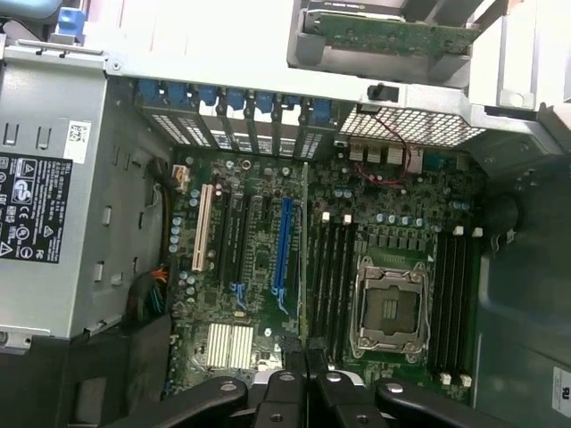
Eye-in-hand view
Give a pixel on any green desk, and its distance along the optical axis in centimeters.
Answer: I can't tell, because I don't see any green desk.
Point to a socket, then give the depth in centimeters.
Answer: x=390, y=308, 36 cm
